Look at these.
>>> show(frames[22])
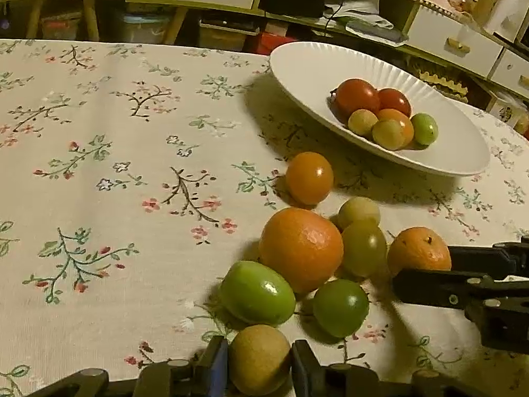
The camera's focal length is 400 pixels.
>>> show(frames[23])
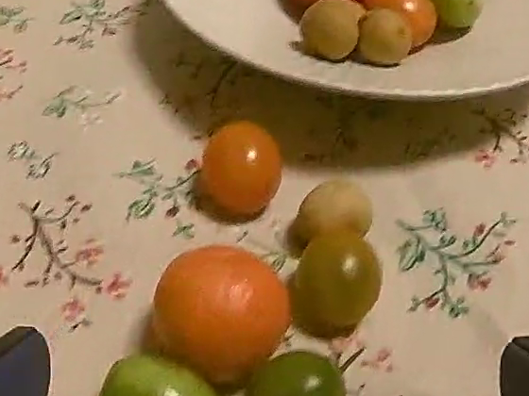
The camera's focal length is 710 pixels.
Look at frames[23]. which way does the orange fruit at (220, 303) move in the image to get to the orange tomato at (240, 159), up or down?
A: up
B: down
A
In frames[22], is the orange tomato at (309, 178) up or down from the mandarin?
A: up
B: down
A
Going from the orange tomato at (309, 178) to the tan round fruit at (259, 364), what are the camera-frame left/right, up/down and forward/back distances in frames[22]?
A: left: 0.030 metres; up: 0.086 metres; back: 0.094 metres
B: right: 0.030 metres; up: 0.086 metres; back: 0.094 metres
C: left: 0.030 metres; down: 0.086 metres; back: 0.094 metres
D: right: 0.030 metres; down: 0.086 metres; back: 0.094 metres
C
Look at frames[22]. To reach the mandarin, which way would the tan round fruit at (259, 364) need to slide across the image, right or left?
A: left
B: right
B
